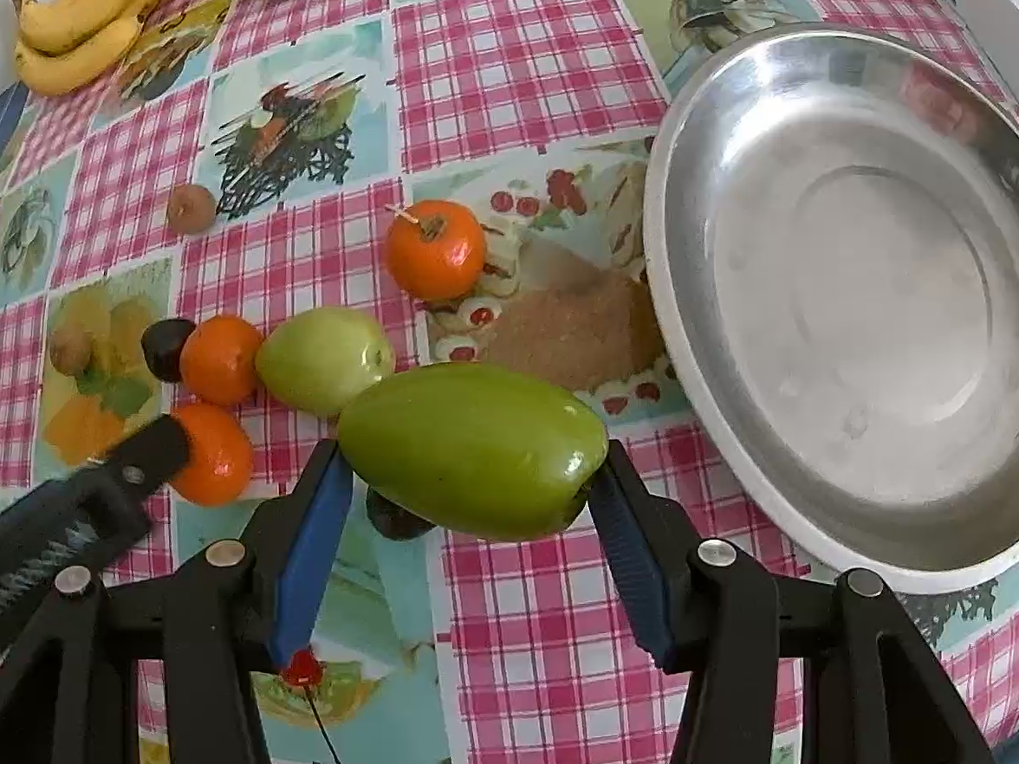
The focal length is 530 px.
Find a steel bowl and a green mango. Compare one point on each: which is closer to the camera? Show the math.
Steel bowl: pixel (868, 269), depth ≈ 16.7 cm
Green mango: pixel (493, 453), depth ≈ 9.6 cm
Compare the depths: 9.6 < 16.7
Closer to the camera: green mango
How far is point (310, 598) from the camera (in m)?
0.077
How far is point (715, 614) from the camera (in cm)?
6.0
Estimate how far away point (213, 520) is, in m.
0.191
